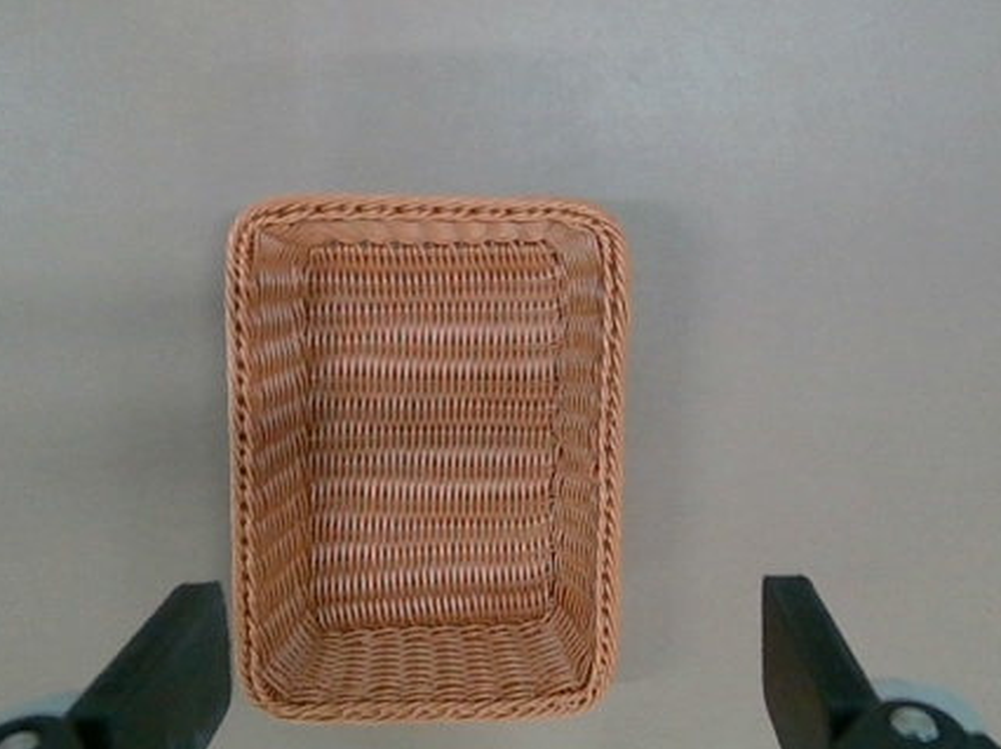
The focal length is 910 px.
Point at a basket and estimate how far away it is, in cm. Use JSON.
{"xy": [426, 343], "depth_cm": 61.7}
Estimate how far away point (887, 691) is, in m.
0.67
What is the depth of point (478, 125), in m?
0.61
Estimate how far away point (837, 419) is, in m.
0.64
